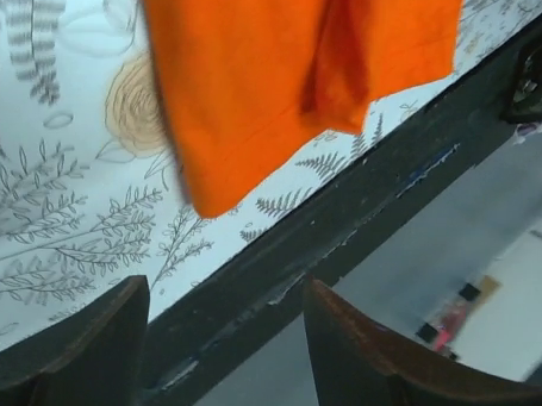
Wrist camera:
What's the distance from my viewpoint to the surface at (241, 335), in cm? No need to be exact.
32 cm
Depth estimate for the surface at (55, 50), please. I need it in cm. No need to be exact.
13 cm
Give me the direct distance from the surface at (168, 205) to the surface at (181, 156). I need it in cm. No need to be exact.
3 cm
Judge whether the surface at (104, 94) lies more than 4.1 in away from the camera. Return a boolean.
true
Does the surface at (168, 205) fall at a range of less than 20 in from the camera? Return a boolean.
true
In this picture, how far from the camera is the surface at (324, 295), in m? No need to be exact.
0.12 m
